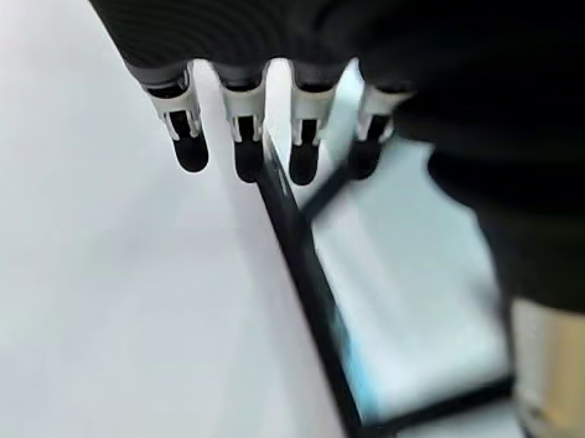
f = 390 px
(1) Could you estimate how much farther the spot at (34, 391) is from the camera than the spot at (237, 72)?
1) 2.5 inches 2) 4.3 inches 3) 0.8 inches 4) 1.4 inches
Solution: 2)
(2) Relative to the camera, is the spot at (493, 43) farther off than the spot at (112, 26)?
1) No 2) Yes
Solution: 1)
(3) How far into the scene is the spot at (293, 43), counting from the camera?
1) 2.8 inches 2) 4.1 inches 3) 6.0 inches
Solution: 1)
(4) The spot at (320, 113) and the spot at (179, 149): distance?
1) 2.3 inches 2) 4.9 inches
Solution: 1)
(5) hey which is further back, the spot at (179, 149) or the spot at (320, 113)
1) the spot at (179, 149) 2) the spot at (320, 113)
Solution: 1)
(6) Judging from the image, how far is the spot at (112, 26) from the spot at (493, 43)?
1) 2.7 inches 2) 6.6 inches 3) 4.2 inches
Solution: 1)
